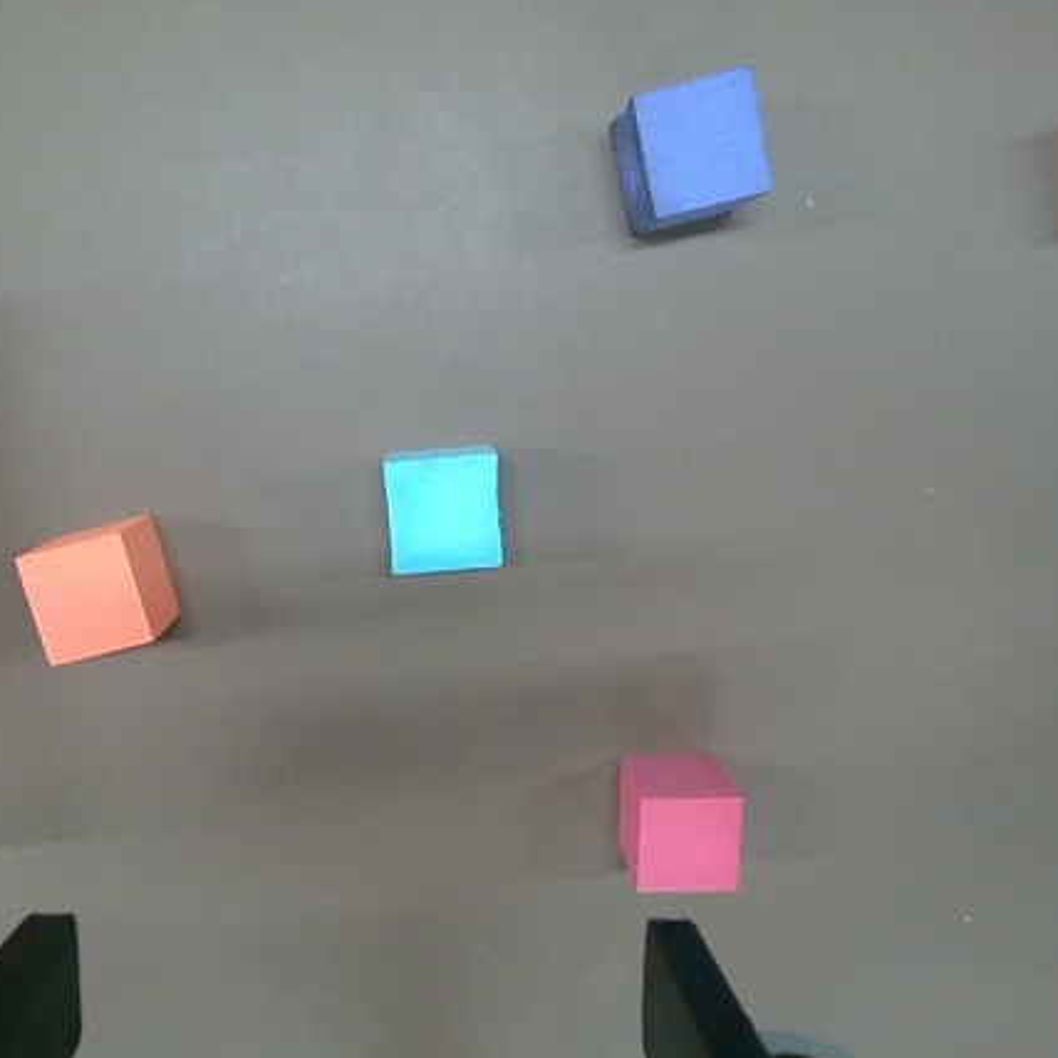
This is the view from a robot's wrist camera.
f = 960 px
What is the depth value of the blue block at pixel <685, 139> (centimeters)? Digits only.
46.3

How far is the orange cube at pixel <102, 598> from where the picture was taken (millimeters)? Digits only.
511

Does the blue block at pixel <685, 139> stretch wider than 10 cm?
No.

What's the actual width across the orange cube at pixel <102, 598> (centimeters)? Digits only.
7.7

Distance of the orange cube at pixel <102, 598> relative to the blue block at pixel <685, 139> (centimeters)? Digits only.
37.5

